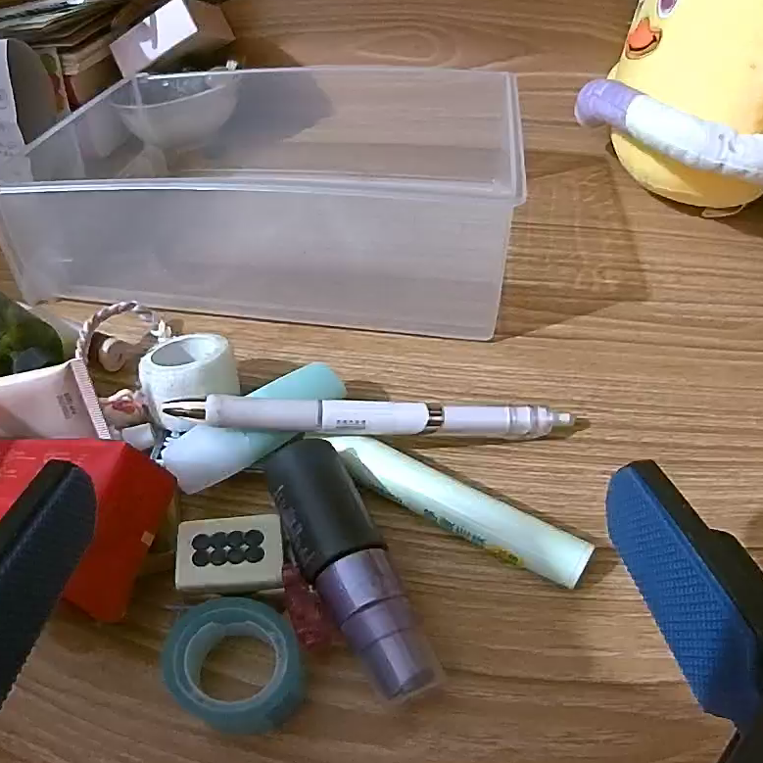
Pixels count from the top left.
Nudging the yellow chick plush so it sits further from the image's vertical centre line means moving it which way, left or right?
Right
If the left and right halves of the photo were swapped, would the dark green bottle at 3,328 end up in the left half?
No
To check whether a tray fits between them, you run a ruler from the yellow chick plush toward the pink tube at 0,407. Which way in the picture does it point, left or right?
Left
